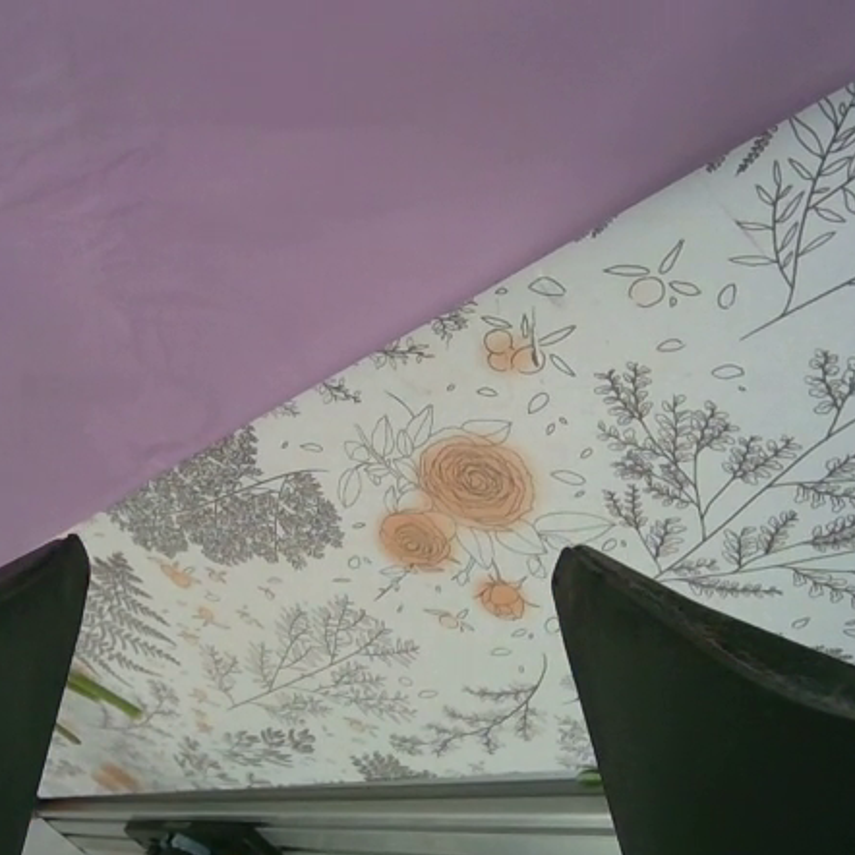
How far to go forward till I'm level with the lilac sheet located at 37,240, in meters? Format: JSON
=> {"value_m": 0.148}
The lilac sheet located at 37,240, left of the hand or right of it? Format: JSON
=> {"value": "left"}
